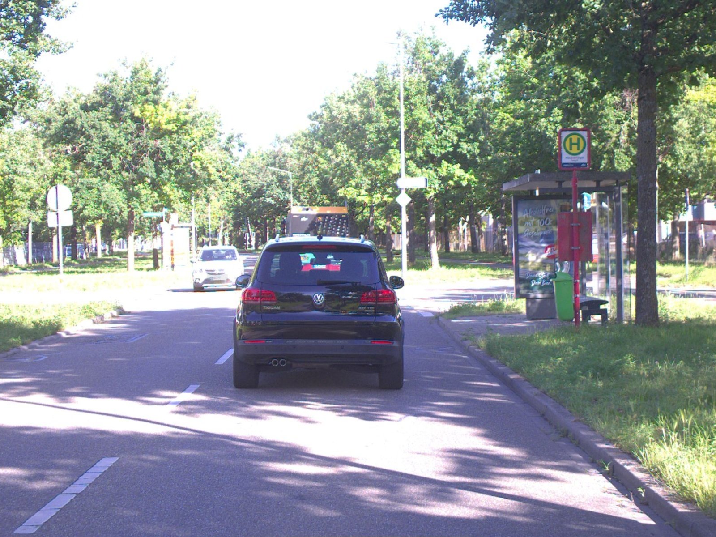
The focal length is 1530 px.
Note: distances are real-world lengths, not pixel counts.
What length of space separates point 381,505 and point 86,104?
5877 centimetres

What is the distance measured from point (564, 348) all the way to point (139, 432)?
8.06m

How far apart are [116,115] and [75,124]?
90.2 inches

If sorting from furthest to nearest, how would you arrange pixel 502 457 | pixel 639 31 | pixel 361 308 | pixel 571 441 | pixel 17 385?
pixel 639 31, pixel 17 385, pixel 361 308, pixel 571 441, pixel 502 457

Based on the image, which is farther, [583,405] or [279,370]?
[279,370]

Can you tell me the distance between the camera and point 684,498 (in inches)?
342

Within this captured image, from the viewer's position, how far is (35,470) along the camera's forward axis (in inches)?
421

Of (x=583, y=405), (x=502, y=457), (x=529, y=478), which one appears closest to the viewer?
(x=529, y=478)

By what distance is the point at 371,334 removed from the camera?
15487 mm

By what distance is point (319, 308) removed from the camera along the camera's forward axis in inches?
607

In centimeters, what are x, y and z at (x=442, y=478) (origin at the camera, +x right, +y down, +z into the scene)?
(57, 140, 1029)

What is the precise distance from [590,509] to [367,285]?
6.76 m

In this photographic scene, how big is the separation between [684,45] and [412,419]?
11477 mm

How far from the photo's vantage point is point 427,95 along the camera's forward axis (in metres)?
59.9

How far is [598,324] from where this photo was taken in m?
22.9

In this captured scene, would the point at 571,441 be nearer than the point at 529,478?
No

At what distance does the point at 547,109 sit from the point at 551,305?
40379mm

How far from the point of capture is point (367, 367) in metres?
15.8

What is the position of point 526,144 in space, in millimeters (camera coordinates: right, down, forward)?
(7787, -5691, 70687)

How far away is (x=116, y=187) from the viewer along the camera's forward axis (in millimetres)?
64762

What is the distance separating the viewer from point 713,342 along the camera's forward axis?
20.6 m

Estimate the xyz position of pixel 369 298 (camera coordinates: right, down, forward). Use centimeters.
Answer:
(12, 30, 1546)

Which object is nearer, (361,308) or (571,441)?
(571,441)
